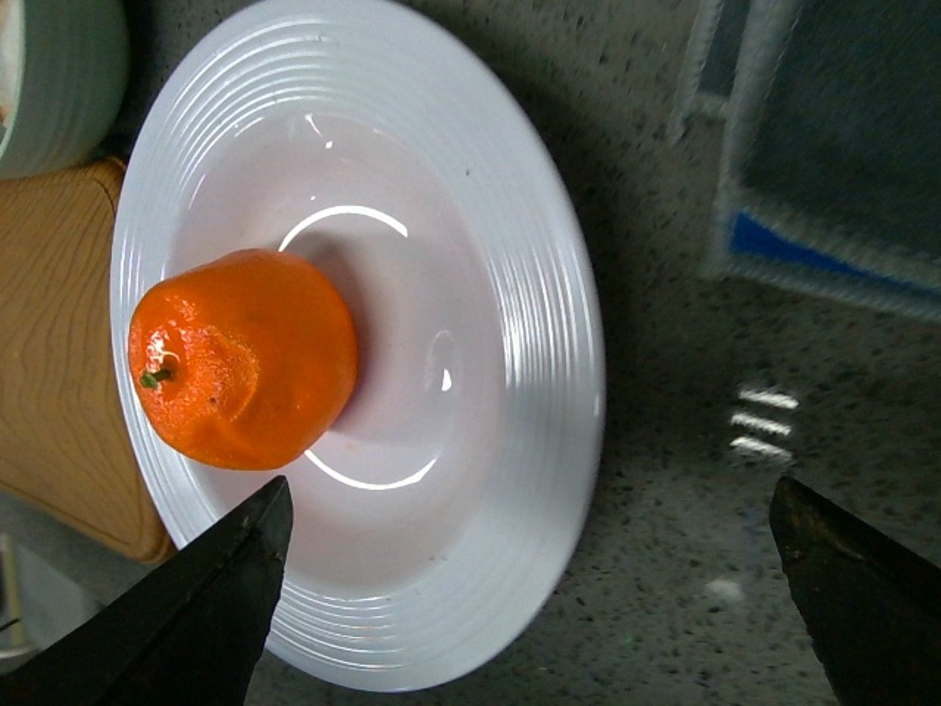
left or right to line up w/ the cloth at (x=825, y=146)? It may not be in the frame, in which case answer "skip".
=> right
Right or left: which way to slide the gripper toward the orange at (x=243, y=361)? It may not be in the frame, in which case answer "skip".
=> left
